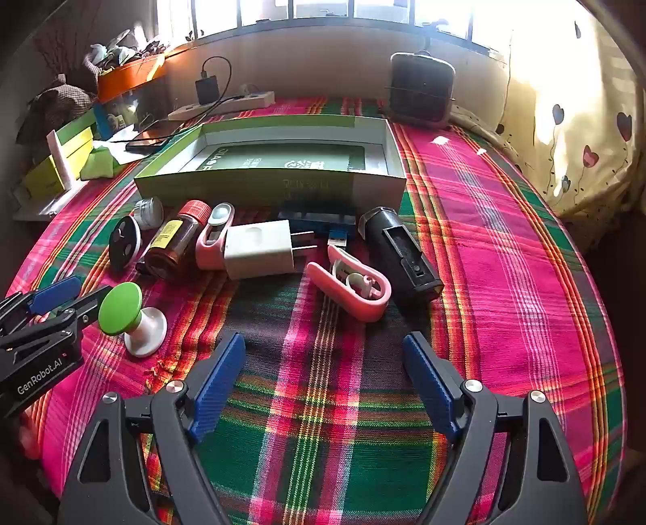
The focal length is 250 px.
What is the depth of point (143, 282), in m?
0.146
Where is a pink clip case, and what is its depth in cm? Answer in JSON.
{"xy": [357, 296], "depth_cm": 12.0}
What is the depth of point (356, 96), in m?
0.488
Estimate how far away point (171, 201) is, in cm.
19.5
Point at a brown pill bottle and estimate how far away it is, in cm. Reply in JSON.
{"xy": [171, 252], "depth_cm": 12.6}
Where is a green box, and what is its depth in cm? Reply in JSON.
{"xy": [274, 159], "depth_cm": 24.6}
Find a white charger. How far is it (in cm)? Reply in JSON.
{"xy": [256, 250], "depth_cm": 13.6}
